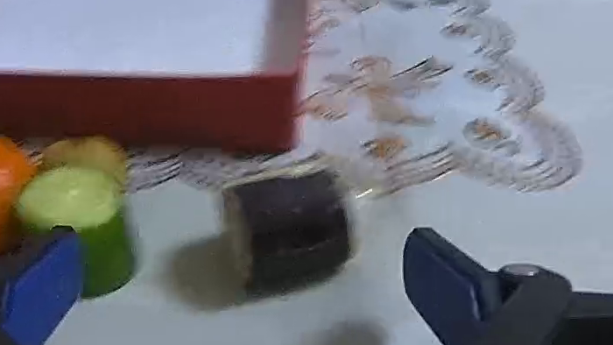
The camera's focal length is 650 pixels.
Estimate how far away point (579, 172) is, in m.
0.234
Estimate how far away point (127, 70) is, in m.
0.318
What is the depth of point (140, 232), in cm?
21.7
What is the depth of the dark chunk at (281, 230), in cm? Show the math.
Real span: about 3.5 cm
Endpoints: (233, 244), (350, 211)
Span in pixels = sqrt((350 - 233)^2 + (244 - 211)^2) = 122 px
Distance from the camera = focal length * real span / span in pixels = 650 * 3.5 / 122 = 18.6 cm
